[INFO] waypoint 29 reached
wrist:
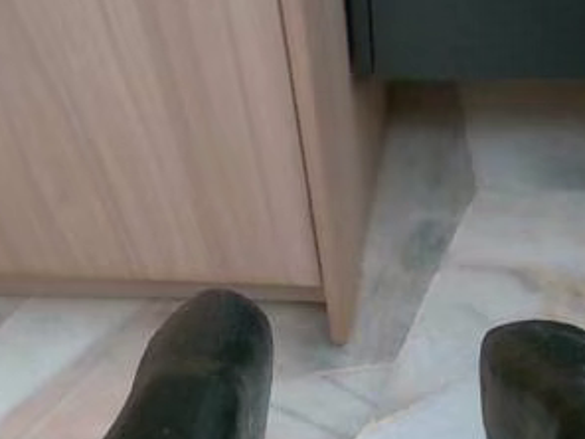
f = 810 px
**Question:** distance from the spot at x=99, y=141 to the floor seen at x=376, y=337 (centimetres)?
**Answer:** 34.5 centimeters

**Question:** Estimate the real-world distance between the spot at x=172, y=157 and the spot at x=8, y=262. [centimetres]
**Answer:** 25.5 centimeters

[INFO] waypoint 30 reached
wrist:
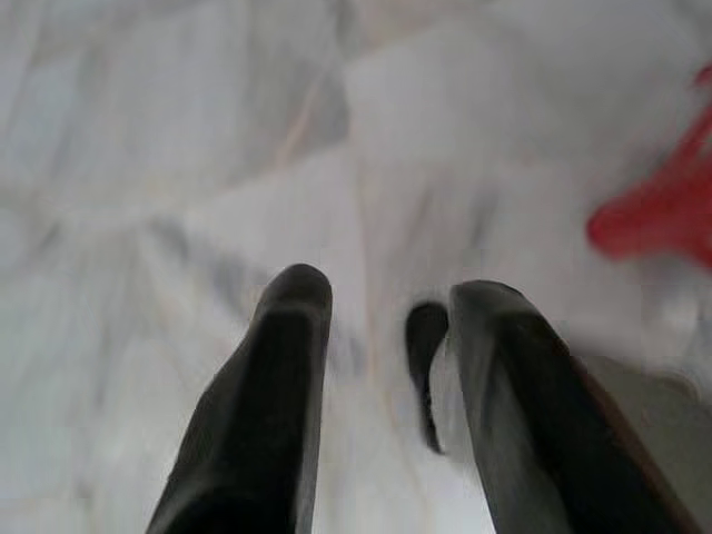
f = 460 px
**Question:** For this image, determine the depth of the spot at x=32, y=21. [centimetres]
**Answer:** 83.8 centimeters

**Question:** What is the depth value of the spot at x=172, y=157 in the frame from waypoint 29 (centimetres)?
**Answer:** 71.4 centimeters

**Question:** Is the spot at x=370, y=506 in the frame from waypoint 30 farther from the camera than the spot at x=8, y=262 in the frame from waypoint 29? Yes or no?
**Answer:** no

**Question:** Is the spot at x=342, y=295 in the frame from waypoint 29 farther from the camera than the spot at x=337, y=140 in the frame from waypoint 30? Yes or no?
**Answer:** yes

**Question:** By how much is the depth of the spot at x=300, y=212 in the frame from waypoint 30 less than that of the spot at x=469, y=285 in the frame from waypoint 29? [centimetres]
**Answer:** 22.2 centimeters

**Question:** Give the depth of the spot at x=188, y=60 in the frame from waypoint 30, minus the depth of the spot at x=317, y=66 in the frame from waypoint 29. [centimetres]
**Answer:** 11.5 centimeters

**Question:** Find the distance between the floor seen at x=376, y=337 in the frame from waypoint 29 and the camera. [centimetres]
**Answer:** 84.7 centimeters

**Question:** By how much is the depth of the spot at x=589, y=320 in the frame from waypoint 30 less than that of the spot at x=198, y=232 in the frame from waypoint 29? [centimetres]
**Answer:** 13.9 centimeters

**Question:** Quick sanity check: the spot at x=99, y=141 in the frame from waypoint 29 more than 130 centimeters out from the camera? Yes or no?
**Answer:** no

